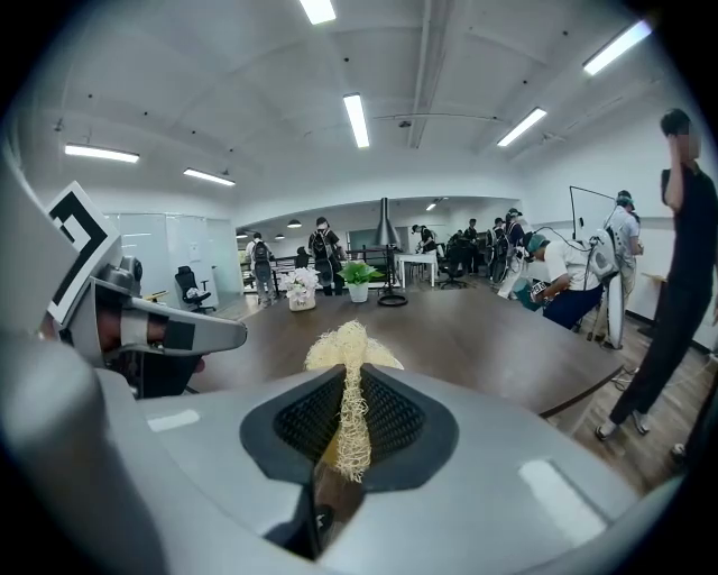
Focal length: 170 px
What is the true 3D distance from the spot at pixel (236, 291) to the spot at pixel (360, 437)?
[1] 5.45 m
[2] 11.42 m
1

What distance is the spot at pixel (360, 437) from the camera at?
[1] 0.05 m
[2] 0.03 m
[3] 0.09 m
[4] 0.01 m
3

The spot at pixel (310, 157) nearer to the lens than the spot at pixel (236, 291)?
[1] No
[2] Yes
2

